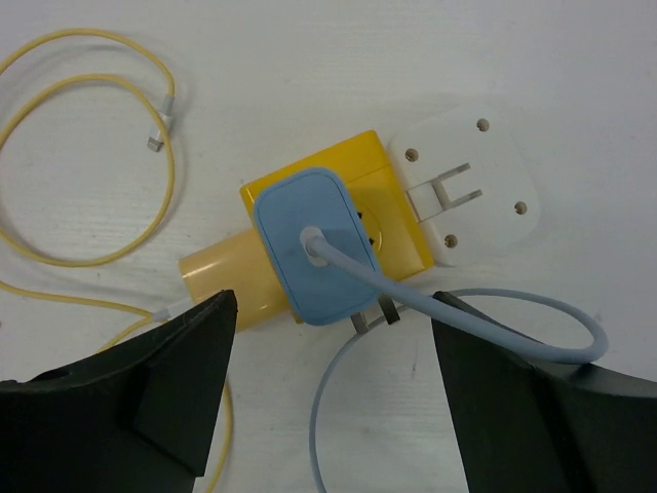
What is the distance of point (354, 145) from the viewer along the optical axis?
0.174m

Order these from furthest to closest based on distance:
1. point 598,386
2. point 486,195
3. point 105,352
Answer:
1. point 486,195
2. point 105,352
3. point 598,386

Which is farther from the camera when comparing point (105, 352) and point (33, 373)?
point (33, 373)

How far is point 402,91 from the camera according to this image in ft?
0.693

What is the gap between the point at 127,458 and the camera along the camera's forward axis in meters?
0.073

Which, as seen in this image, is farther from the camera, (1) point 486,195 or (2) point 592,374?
(1) point 486,195

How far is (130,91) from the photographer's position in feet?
0.691

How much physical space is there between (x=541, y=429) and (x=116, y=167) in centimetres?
22.1

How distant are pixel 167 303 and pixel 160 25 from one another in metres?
0.147

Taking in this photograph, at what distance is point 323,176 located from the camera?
0.111 meters

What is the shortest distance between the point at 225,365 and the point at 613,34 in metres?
0.251

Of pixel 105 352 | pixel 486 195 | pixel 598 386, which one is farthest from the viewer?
pixel 486 195

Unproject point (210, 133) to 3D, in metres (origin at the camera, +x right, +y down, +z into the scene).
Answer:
(-0.066, -0.063, 0.211)

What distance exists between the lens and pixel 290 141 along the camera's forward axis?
0.694 feet

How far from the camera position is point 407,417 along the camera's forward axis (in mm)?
215

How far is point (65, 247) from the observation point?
0.212m

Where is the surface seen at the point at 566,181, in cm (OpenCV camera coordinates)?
(12.2, -3.8, 21.3)

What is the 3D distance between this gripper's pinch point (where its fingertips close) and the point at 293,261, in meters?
0.043

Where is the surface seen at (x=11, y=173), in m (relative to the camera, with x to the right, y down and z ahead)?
(-0.172, -0.042, 0.211)

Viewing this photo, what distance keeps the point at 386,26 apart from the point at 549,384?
0.659ft

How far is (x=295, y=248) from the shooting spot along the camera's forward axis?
0.110 meters

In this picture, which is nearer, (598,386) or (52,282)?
(598,386)

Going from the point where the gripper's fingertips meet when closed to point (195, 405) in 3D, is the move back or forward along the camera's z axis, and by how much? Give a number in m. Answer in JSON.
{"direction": "back", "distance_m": 0.042}

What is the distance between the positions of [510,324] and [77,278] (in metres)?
0.232

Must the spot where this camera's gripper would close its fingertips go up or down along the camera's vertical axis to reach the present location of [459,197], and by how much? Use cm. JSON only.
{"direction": "up", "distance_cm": 4.7}

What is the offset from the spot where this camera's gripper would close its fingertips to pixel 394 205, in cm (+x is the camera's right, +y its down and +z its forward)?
(2.6, -3.8, 2.4)

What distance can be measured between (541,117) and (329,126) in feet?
0.370
